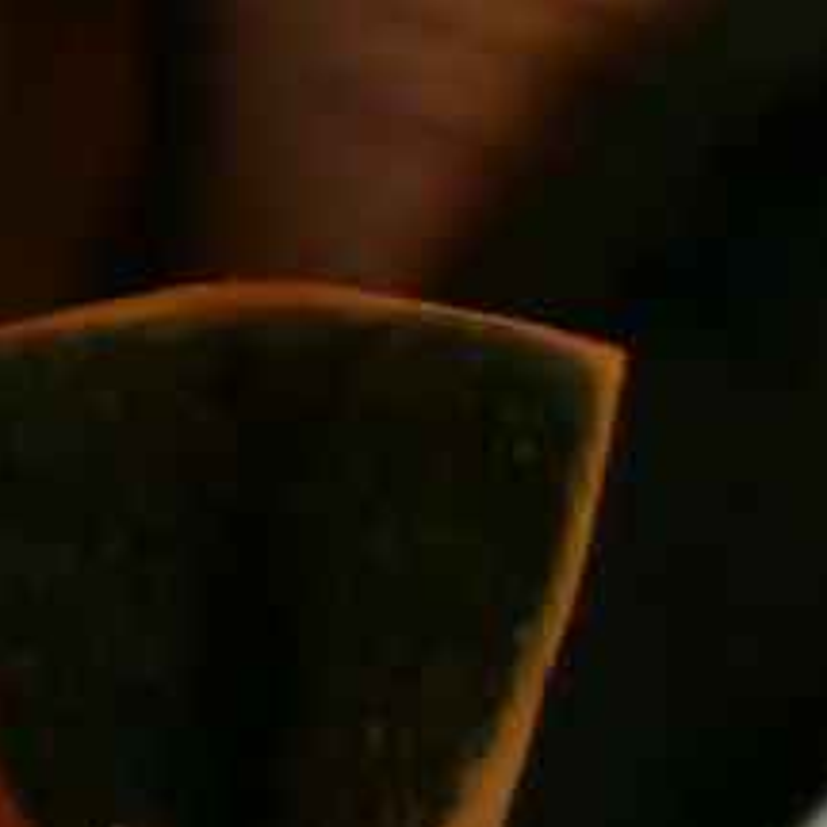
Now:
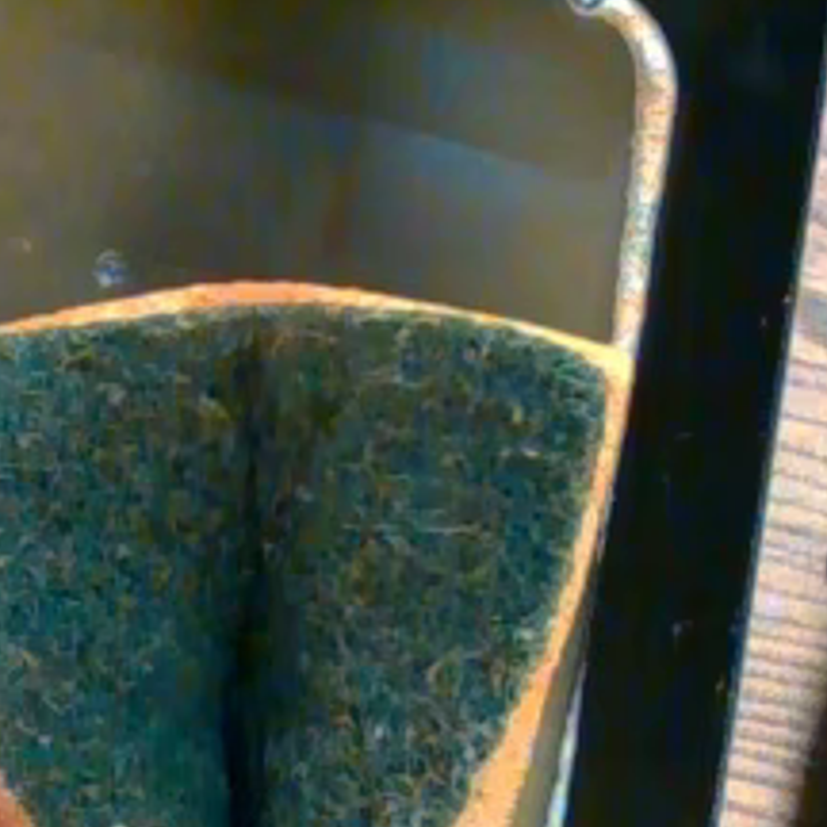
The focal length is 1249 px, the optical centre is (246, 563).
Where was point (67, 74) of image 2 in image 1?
out of view
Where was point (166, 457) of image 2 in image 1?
moved
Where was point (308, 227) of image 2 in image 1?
out of view
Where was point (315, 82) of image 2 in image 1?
out of view
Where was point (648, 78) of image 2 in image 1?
out of view
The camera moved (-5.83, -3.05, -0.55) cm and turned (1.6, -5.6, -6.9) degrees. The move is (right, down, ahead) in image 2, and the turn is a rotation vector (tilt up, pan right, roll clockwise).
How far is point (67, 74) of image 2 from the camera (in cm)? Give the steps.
Match in image 1: out of view, so can't triangulate
Depth ≈ 19.8 cm
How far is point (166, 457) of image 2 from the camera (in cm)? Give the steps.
Match in image 1: it moved, so can't triangulate
Depth ≈ 9.0 cm
